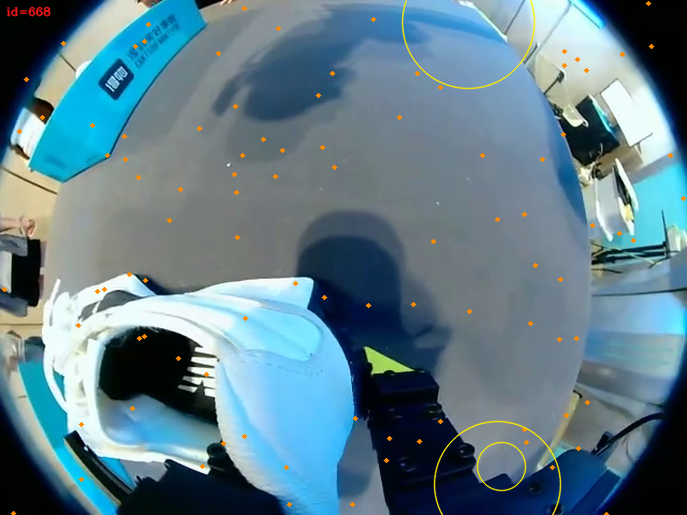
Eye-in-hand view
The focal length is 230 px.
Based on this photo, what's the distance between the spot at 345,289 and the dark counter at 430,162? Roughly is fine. 12 cm
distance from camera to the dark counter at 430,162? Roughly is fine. 15 cm
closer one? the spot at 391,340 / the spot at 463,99 The spot at 391,340
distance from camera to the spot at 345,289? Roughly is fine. 14 cm
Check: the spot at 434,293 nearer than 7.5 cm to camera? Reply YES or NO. NO
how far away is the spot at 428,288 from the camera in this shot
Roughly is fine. 14 cm
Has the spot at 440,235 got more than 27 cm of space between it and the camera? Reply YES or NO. NO
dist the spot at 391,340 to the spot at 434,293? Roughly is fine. 4 cm
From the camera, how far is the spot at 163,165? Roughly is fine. 15 cm
